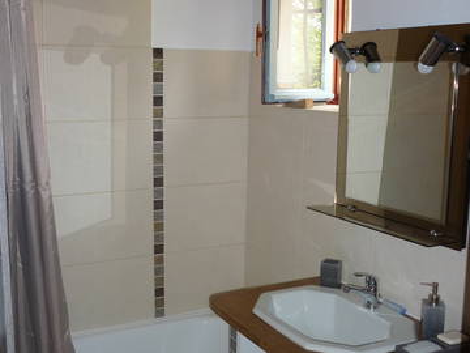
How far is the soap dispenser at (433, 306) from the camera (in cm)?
171.1
